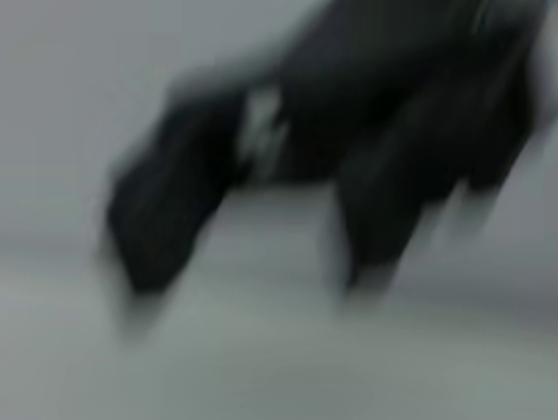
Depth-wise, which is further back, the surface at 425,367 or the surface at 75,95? surface at 75,95
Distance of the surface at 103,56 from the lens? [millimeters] 819
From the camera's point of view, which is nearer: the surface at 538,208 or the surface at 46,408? surface at 46,408
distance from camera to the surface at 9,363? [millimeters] 664
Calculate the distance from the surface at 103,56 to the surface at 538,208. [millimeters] 294
